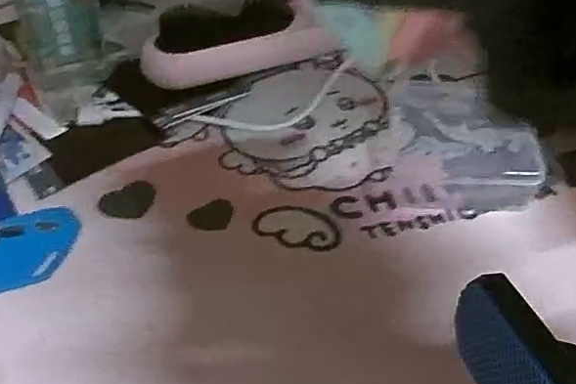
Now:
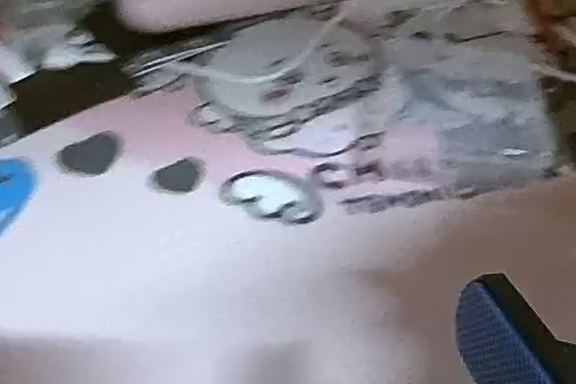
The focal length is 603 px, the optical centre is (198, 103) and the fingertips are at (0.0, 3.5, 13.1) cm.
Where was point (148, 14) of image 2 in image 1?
[170, 71]
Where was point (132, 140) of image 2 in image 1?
[165, 186]
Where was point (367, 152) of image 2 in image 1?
[379, 184]
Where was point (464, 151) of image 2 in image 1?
[467, 176]
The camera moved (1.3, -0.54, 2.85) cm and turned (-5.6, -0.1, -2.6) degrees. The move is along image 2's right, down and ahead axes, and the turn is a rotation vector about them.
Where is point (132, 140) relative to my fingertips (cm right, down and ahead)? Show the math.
Same point in image 1: (165, 186)
Lens distortion: small
With the camera's turn undone = (165, 186) rotated by (5.6, 0.1, 2.6) degrees = (164, 125)
Disparity in x = 164 - 132 = 32 px
Pixels from centre = 164 - 198 = -34 px
Depth = (focal length · move right - pixels from centre · move ahead) / disparity = (603 · 1.3 - (-34) · 2.85) / 32 = (783.9 - (-96.9)) / 32 = 880.8 / 32 = 27.5 cm
Right of the camera = (x - centre x) · depth / focal length = (132 - 198) · 27.5 / 603 = -3.0 cm
Down from the camera = (y - centre y) · depth / focal length = (140 - 103) · 27.5 / 603 = 1.7 cm
Offset = (right, down, depth) - fingertips = (-3.0, 1.7, 27.5) - (0.0, 3.5, 13.1) = (-3.0, -1.8, 14.4) cm
Between the fingers? no
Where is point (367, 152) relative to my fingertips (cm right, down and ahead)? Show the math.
Same point in image 1: (379, 184)
Lens distortion: too large to triangulate
Depth by eye ≈ 25.9 cm
Right of the camera ≈ 7.4 cm
Down from the camera ≈ 2.2 cm
Offset = (right, down, depth) - fingertips = (7.4, 2.2, 25.9) - (0.0, 3.5, 13.1) = (7.4, -1.3, 12.8) cm
Between the fingers? no
